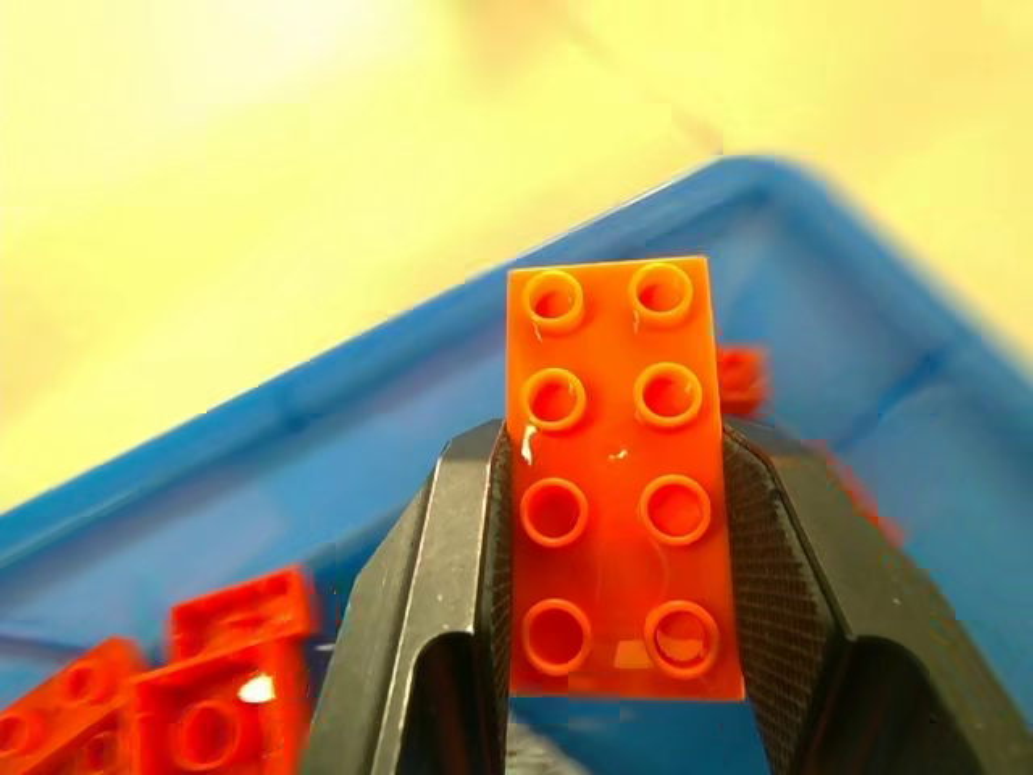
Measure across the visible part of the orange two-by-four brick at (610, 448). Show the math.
Real size ≈ 6.0 cm
Edges: (597, 263), (628, 696)
Apparent size = √((628 − 597)² + (696 − 263)²) = 434 px
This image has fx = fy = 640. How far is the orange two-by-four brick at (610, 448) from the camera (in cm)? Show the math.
Distance = focal length × real size ÷ apparent size = 640 × 6.0 ÷ 434 = 8.8 cm
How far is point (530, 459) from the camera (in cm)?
8.9
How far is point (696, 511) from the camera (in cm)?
8.3
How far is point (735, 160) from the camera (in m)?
0.141
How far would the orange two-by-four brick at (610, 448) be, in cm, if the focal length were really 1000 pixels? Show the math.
Distance = focal length × real size ÷ apparent size = 1000 × 6.0 ÷ 434 = 13.8 cm
